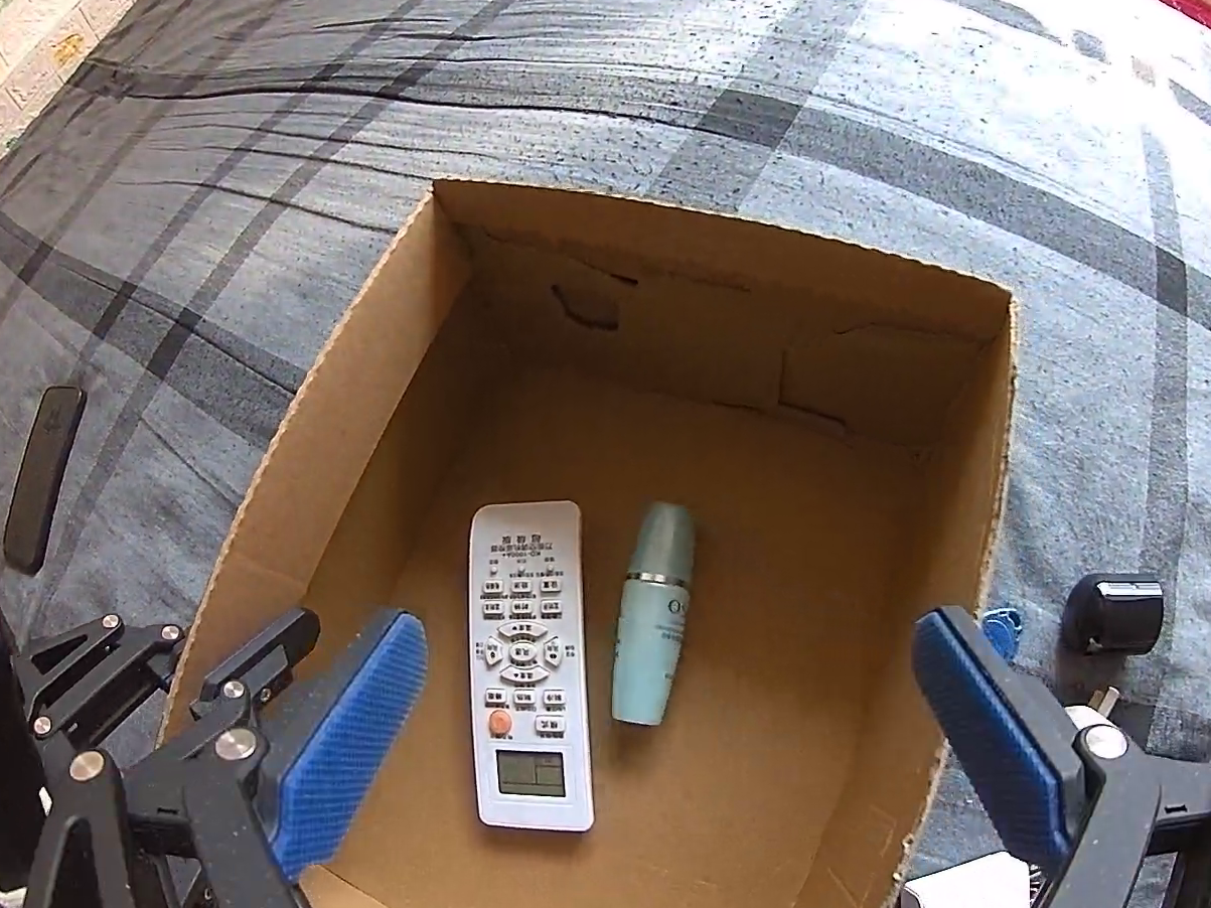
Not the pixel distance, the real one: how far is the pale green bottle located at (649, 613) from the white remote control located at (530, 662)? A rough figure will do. Around 5cm
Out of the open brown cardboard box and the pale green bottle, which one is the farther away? The pale green bottle
